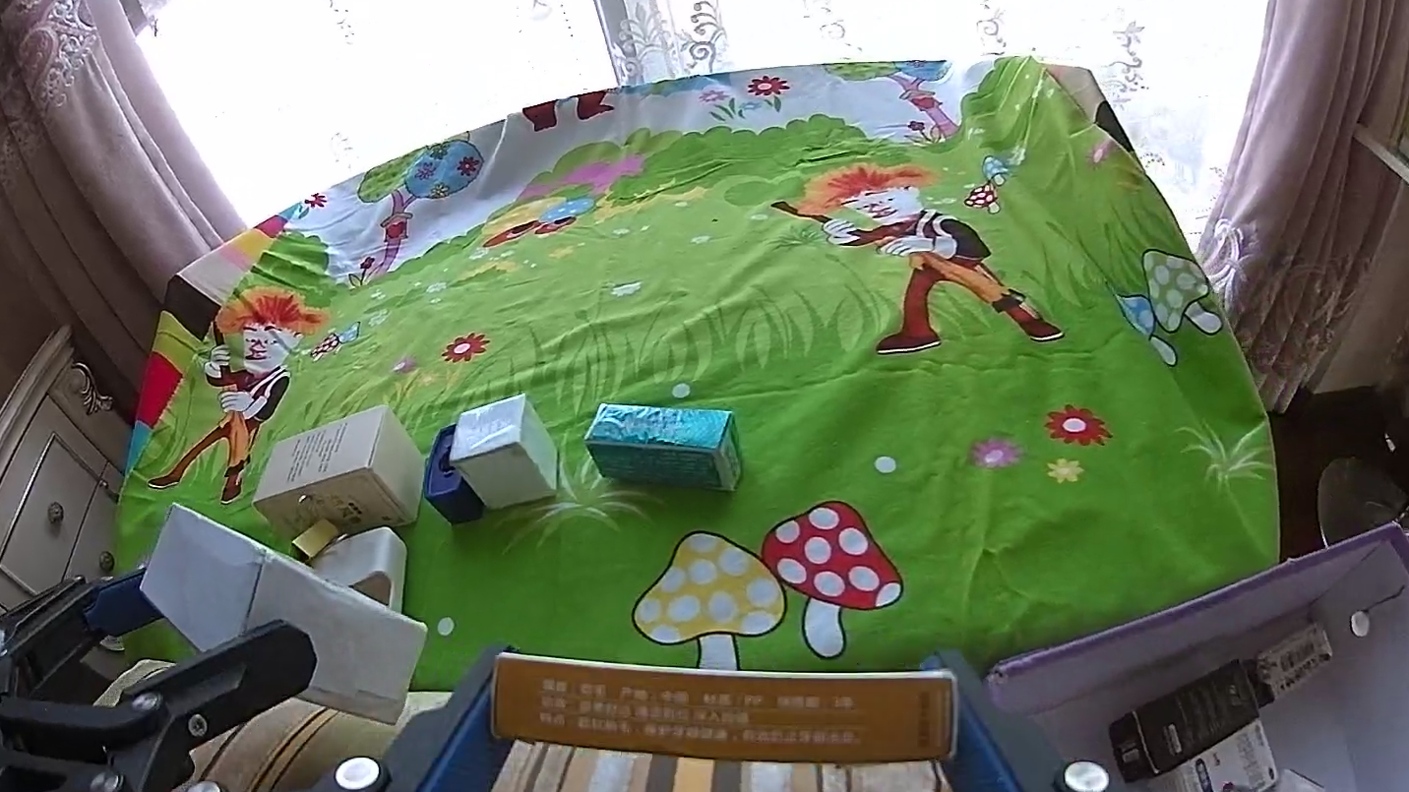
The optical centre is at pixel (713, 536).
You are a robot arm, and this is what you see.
<question>With the camera at the origin and axes x forward, y right, z up, what are the coordinates of the teal tissue pack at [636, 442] in cm?</question>
<answer>(27.7, -4.1, 2.1)</answer>
